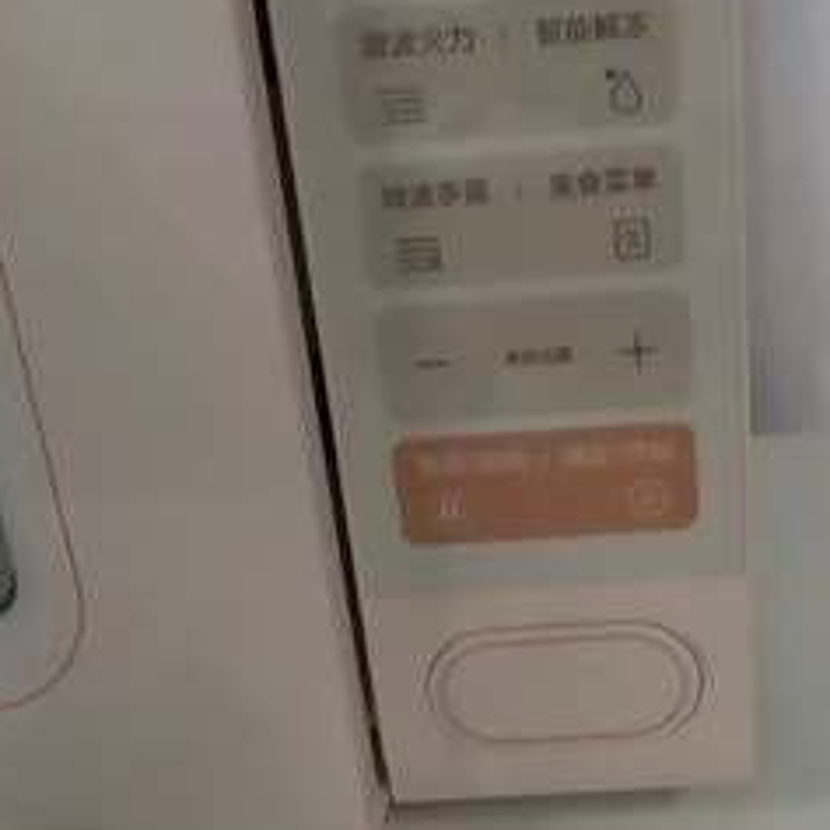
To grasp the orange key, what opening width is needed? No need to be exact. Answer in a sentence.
The span of the orange key from edge to edge is 0.02 m.
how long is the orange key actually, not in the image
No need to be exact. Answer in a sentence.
At its longest, the orange key measures roughly 0.06 m.
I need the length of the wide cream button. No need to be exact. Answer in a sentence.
The real-world length of the wide cream button comes to approximately 0.06 m.
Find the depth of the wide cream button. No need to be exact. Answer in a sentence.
Relative to the camera, the wide cream button sits at a depth of 0.29 m.
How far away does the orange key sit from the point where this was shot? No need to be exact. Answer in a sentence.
The orange key is at a depth of 0.27 m.
